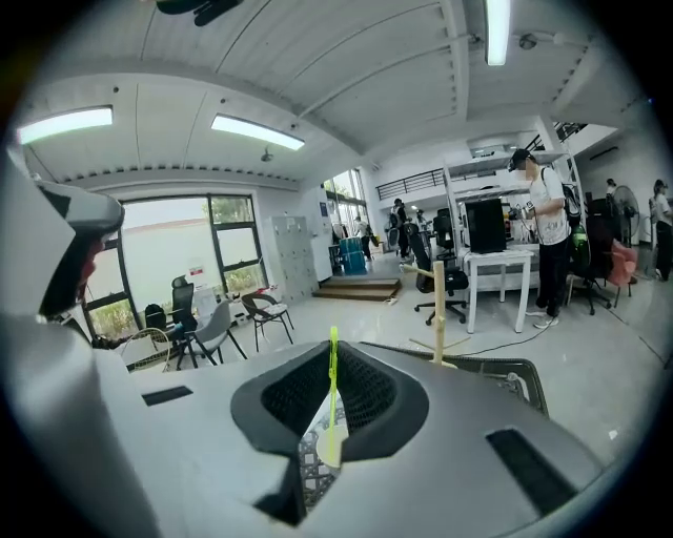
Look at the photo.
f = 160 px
| camera depth of pixel [242, 335] | 2.06 m |
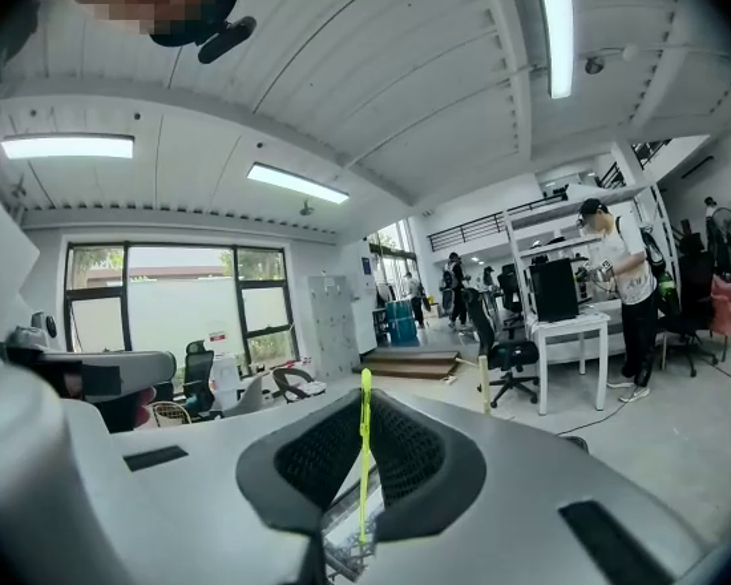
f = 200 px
| camera depth of pixel [534, 169] | 2.01 m |
